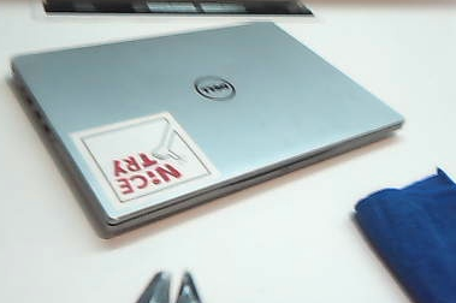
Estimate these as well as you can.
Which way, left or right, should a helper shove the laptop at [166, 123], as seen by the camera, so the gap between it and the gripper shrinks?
Right.
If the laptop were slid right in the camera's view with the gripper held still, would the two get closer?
Yes.
